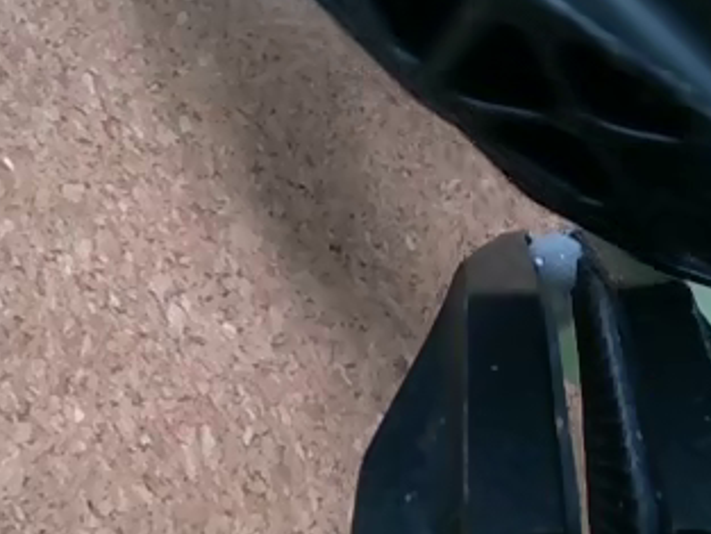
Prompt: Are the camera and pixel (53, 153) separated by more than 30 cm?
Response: no

